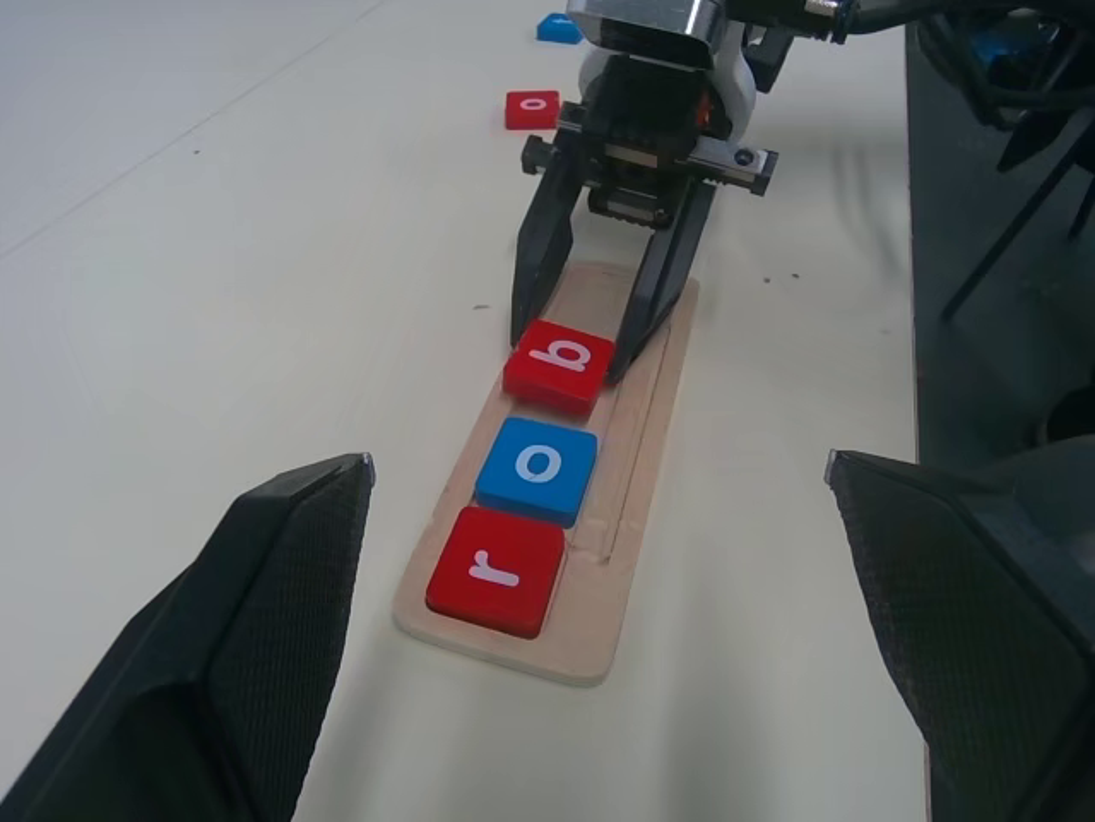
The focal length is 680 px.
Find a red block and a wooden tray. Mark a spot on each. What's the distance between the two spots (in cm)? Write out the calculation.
Red block: at (497, 572), depth ≈ 17.9 cm
Wooden tray: at (572, 651), depth ≈ 17.1 cm
Offset across the image ≈ 2.7 cm
Depth offset = 17.9 - 17.1 = 0.8 cm
Straight-line distance = √(offset across the image² + depth offset²) = √(2.7² + 0.8²) = 2.8 cm
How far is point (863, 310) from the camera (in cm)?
26.4
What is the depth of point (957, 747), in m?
0.07
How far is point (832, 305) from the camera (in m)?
0.27
